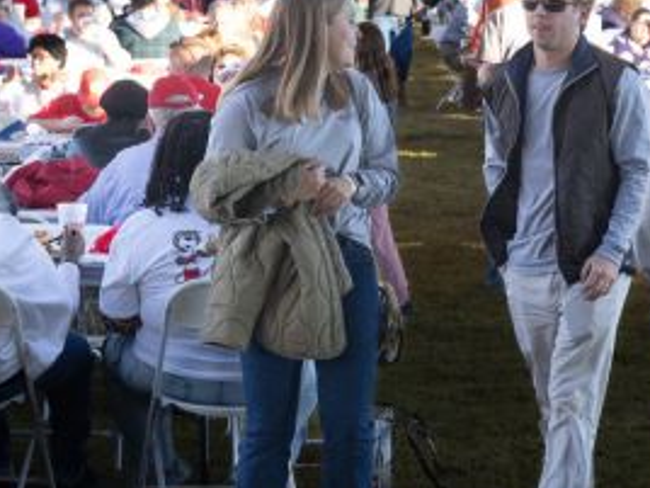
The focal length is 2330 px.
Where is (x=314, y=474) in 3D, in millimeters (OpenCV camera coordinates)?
(-34, 733, 7472)

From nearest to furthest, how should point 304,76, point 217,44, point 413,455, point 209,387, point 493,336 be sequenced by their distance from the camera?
point 304,76
point 209,387
point 413,455
point 493,336
point 217,44

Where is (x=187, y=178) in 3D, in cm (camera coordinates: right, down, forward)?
(-37, -18, 640)

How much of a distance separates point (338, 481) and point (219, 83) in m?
6.14

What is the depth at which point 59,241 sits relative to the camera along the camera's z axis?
24.6ft

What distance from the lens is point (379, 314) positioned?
564 centimetres

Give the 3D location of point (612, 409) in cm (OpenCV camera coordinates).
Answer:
(104, 59, 840)

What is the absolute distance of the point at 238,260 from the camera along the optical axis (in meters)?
5.38

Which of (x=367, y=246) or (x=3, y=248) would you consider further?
(x=3, y=248)

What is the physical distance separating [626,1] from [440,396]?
6647 millimetres

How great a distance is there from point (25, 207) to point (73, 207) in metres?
1.16

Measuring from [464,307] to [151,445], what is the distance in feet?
12.7

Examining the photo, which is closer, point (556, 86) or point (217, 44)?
point (556, 86)

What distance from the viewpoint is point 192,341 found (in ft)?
21.3

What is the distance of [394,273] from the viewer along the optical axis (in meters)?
7.89

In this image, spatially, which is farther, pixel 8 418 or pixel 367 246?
pixel 8 418

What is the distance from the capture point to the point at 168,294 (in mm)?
6497

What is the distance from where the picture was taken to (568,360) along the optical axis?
19.0 ft

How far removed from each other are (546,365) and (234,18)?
8360 millimetres

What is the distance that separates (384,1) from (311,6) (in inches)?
573

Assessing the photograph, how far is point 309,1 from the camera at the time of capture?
5326 mm

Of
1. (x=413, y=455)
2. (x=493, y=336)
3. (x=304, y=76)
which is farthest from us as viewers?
(x=493, y=336)

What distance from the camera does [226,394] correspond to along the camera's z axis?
21.2 feet
